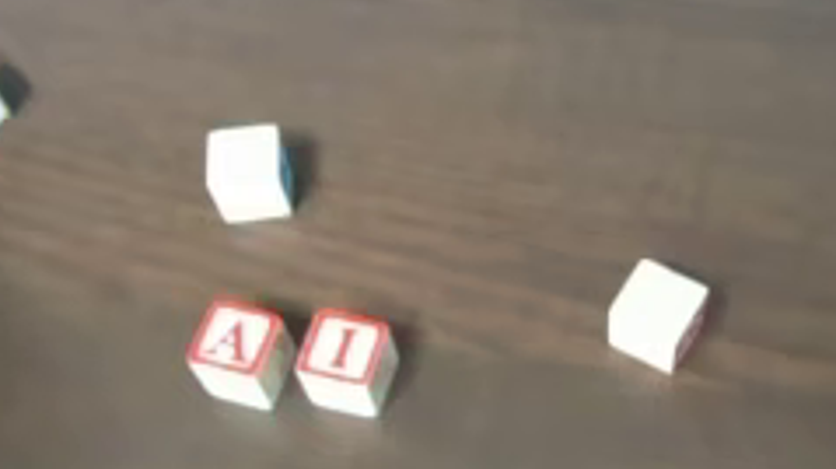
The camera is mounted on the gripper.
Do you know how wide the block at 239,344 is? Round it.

4 centimetres

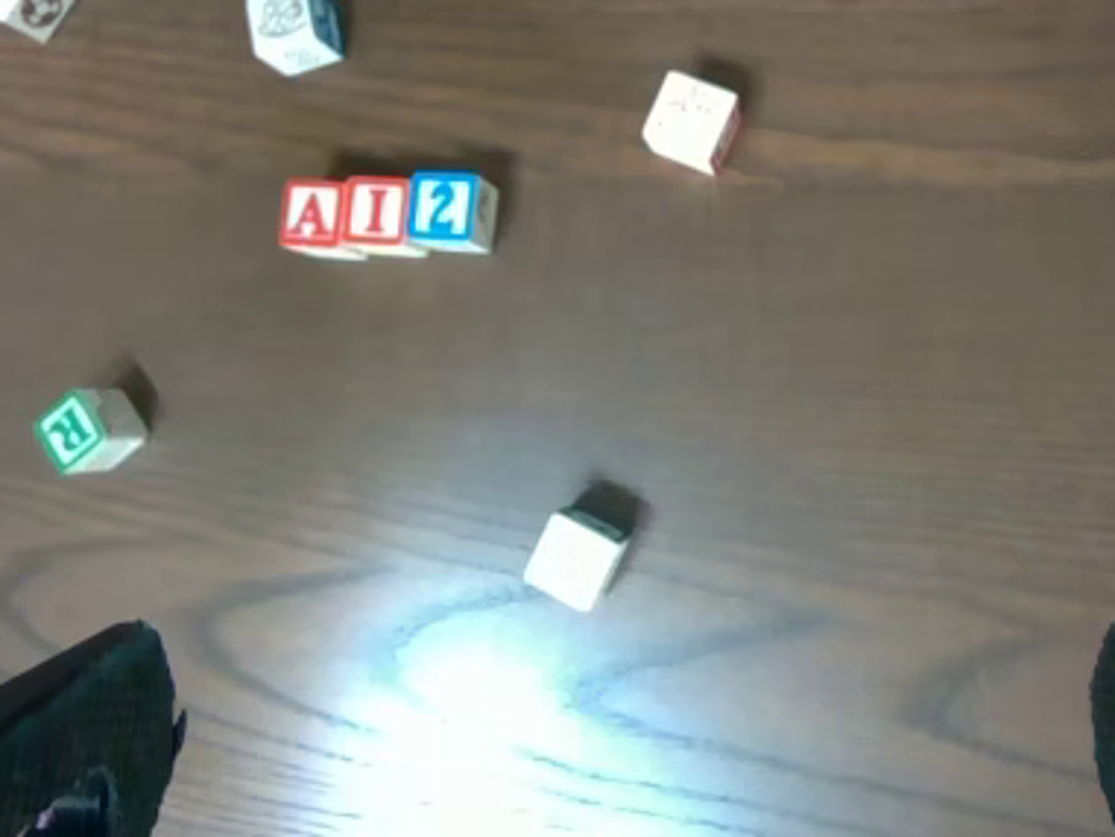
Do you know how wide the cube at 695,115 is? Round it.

4 centimetres

